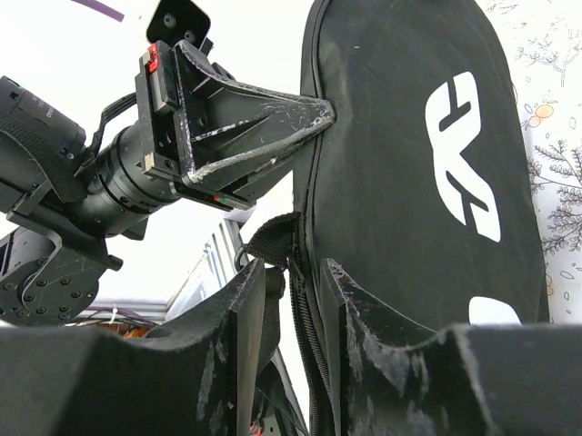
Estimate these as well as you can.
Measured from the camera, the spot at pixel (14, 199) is 220 millimetres away.
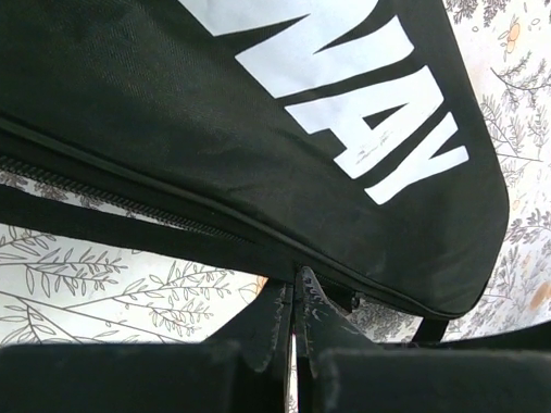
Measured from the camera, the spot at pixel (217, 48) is 128 millimetres away.
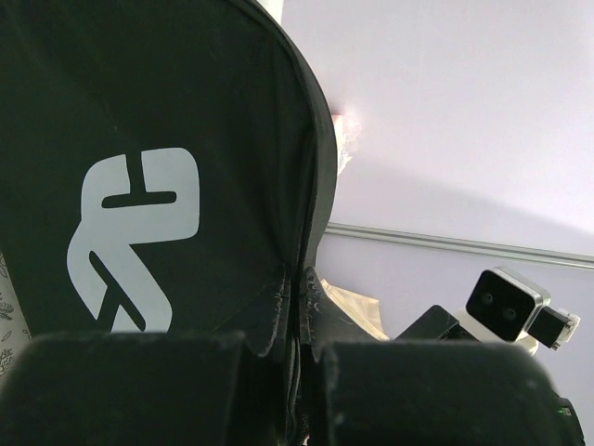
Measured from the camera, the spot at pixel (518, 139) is 591 millimetres away.
